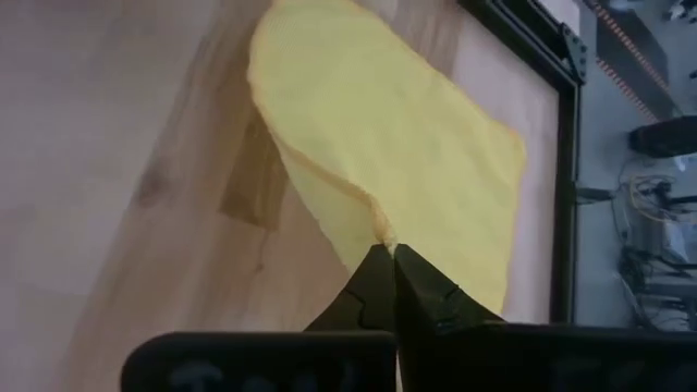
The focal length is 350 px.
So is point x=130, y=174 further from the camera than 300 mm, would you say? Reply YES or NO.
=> NO
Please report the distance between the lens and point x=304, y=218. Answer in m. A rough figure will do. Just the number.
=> 0.24
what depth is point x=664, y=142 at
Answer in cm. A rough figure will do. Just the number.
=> 267
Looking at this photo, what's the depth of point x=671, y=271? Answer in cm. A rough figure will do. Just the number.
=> 250
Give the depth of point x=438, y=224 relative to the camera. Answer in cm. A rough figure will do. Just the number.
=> 30
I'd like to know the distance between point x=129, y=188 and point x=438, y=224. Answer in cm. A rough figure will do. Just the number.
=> 22
